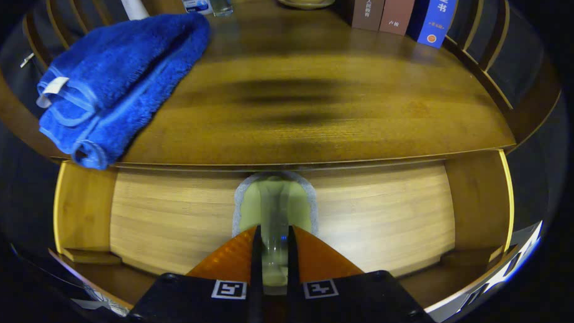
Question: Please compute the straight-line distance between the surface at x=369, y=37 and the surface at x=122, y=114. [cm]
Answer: ~25.8 cm

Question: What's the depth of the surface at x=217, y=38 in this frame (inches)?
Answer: ~7.2 in

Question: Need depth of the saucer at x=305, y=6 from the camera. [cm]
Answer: ~20.4 cm

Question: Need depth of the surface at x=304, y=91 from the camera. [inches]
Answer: ~5.5 in

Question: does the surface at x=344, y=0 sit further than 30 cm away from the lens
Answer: no

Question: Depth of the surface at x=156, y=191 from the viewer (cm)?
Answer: ~22.3 cm

